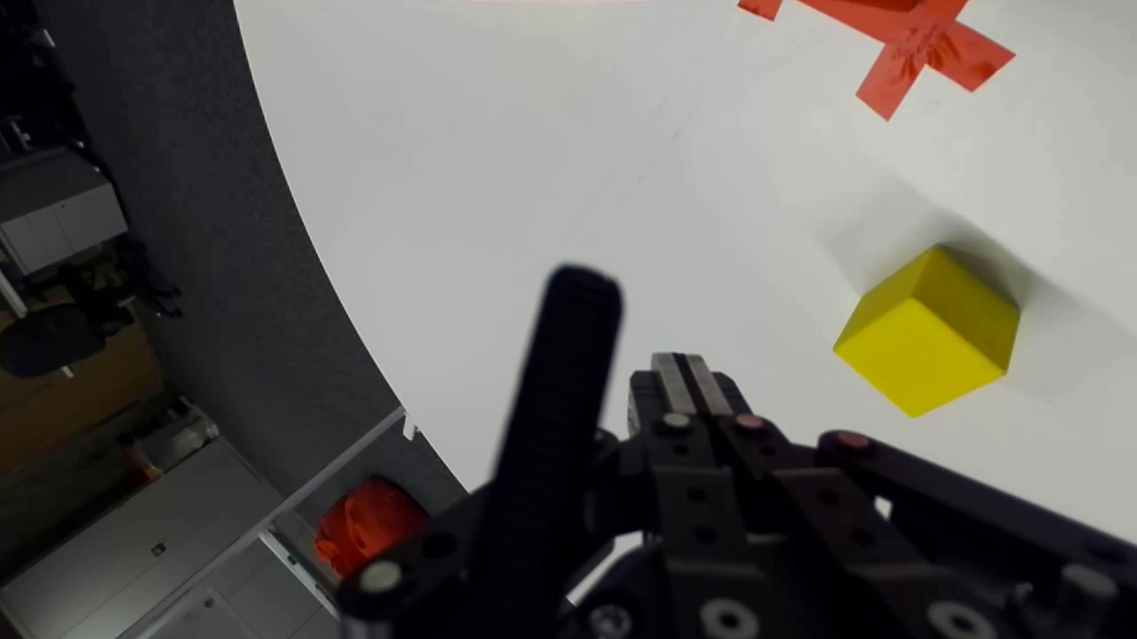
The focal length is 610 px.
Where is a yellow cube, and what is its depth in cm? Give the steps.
Pixel: (926, 340)
Edge pixels: (884, 394), (980, 280)
Apparent size = √((980 - 884)² + (394 - 280)²) = 149 px
Physical size ≈ 6.6 cm
Depth = focal length × physical size / apparent size = 610 × 6.6 / 149 = 27.0 cm
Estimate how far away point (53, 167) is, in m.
3.242
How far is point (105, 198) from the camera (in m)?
3.349
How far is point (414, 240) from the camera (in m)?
0.554
